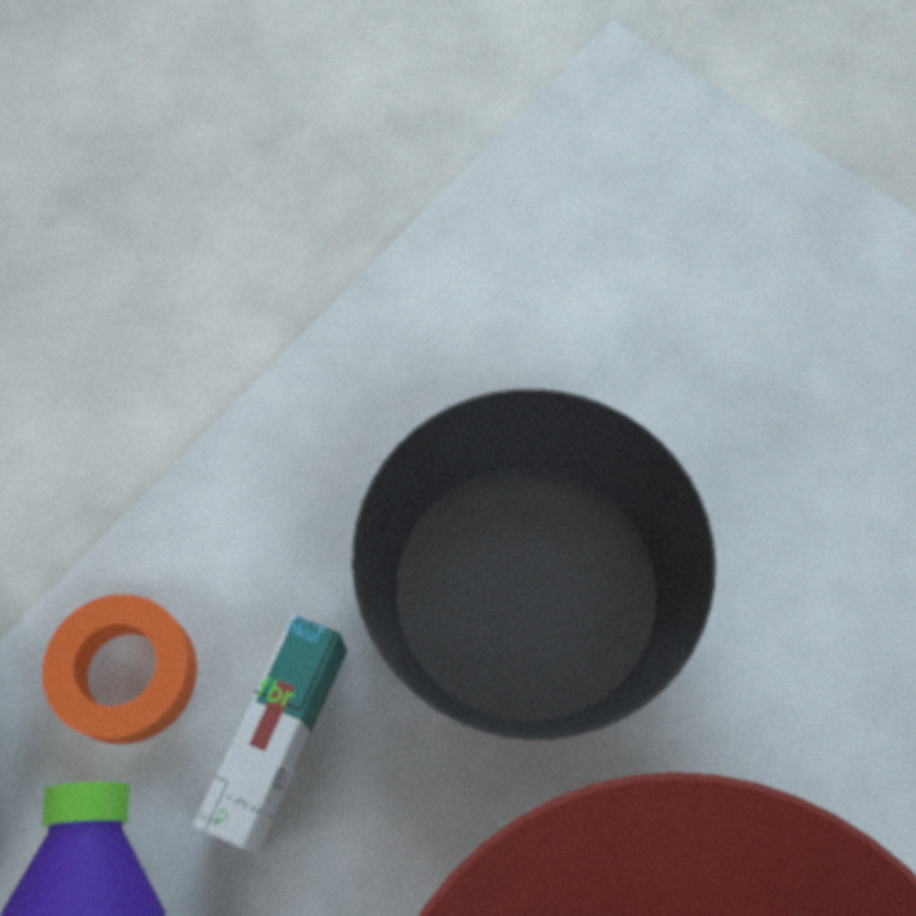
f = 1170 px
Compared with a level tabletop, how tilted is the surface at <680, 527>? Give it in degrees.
Around 76°.

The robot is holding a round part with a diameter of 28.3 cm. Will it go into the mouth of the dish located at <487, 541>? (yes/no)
No.

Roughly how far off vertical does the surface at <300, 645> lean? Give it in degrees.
Around 90°.

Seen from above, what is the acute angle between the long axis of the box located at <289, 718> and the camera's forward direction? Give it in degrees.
Around 22°.

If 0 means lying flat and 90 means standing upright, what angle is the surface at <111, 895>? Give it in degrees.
Around 47°.

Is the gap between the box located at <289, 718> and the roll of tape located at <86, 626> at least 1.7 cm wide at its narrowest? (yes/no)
Yes.

